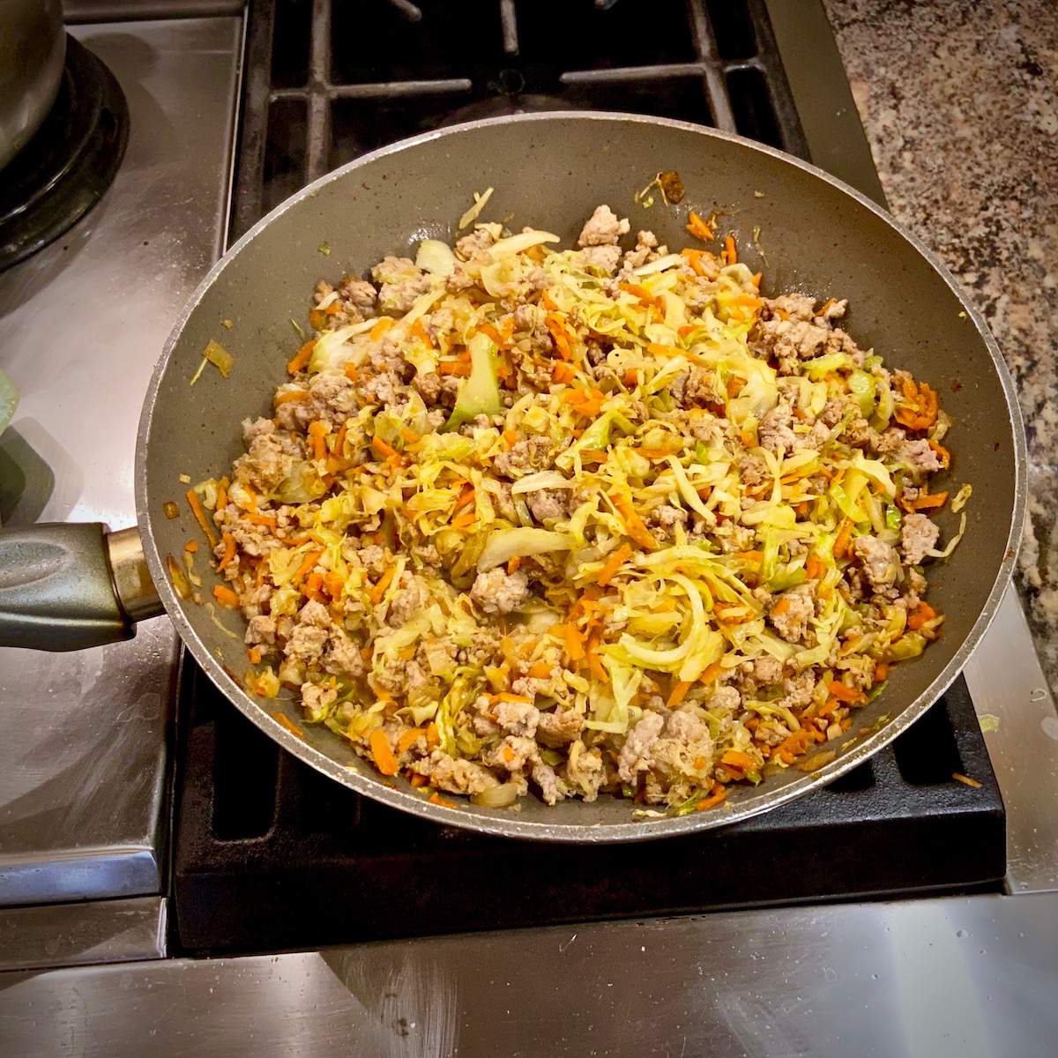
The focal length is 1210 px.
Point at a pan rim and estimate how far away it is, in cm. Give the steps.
Pixel: (548, 827)
Endpoints: (148, 555), (1024, 517)
Size in the image = √((1024 − 148)² + (555 − 517)²) = 877 px
Actual size ≈ 26.8 cm
Depth = focal length × actual size ÷ size in the image = 1210 × 26.8 ÷ 877 = 37.0 cm
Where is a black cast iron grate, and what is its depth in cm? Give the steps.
Pixel: (457, 878)
Endpoints: (178, 859), (1003, 834)
Size in the image = √((1003 − 178)² + (859 − 834)²) = 825 px
Actual size ≈ 28.5 cm
Depth = focal length × actual size ÷ size in the image = 1210 × 28.5 ÷ 825 = 41.8 cm
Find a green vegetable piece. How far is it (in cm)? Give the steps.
Pixel: (477, 384)
Endpoints: (457, 428), (488, 338)
Size in the image = √((488 − 457)² + (428 − 338)²) = 95 px
Actual size ≈ 3.6 cm
Depth = focal length × actual size ÷ size in the image = 1210 × 3.6 ÷ 95 = 45.9 cm
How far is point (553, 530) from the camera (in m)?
0.421
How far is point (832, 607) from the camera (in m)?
0.418
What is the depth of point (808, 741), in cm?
40.2
